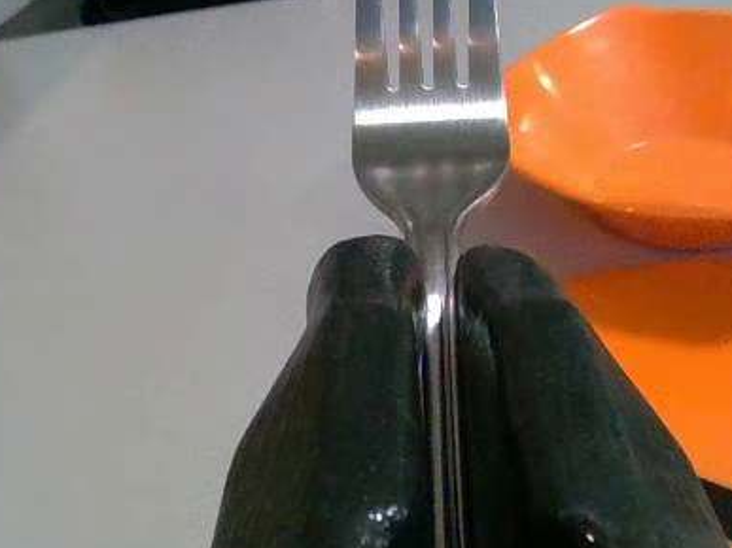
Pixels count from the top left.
the depth at the spot at (606, 29)? [mm] Format: JSON Answer: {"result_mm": 384}
Measure the spot at (731, 233) to the spot at (309, 342), straight line. [mm] Format: JSON Answer: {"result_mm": 239}
Please compare the silver fork located at (424, 91) and the spot at (384, 382) and say which is nearer to the camera. Format: JSON Answer: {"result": "spot at (384, 382)"}
Is the spot at (717, 133) farther from the camera than the spot at (731, 233), or is it the other way around? Format: JSON Answer: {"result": "spot at (717, 133)"}
In this picture, how far from the camera is the spot at (309, 342)? [mm] Format: JSON Answer: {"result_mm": 77}
How much distance separates the camera from the spot at (256, 482)? [mm] Format: JSON Answer: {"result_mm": 66}
